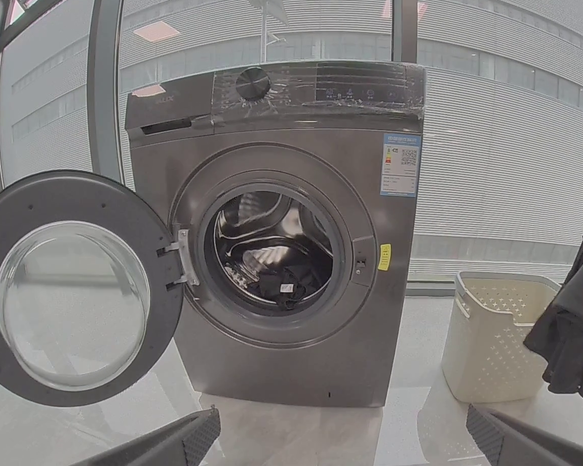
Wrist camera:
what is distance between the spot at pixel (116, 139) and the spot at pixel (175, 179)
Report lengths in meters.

Around 1.171 m, point to point.

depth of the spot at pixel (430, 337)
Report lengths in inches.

Close to 35.7 in.

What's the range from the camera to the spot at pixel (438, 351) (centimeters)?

Somewhere near 82.0 cm.

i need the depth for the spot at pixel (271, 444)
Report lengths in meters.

I'd say 0.550 m.

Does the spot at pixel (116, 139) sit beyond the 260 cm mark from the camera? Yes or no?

No

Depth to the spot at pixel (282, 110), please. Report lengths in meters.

Roughly 0.449 m.

